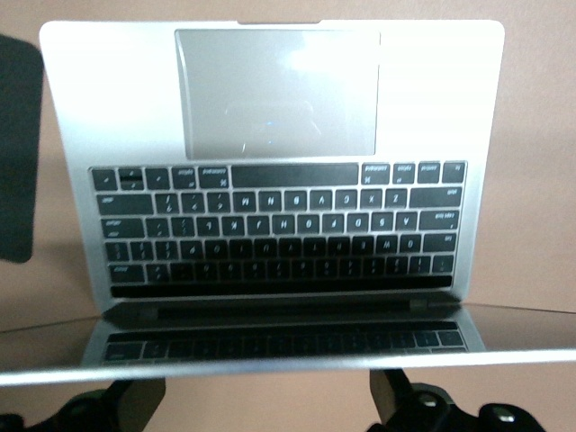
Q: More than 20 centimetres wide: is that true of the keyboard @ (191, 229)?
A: nope
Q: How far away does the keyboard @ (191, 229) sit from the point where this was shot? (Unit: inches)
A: roughly 10.3 inches
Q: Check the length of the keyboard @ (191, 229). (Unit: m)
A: roughly 0.271 metres
